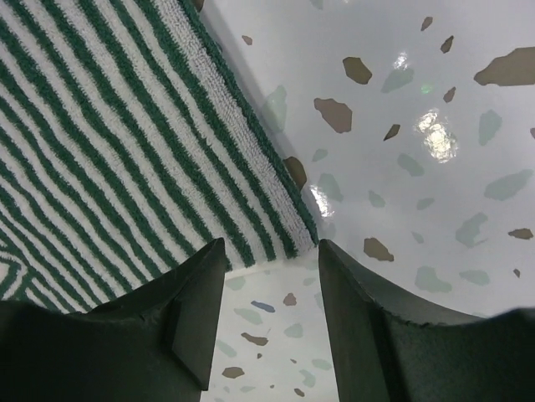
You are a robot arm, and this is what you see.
Is the gripper to the left of the striped towel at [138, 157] in the image? Return a boolean.
false
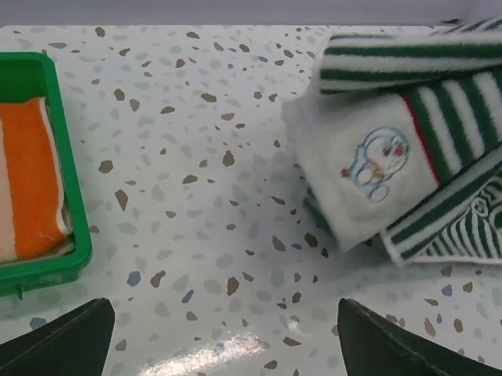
Is the gripper to the left of the towel at [403, 117] in the image? Return a boolean.
true
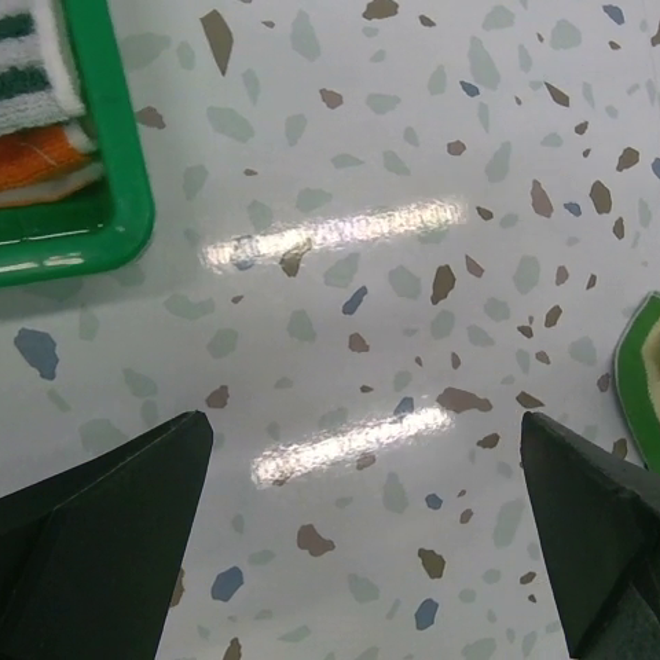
Is the gripper to the left of the striped towel at [8, 68] in the image? Return a boolean.
false
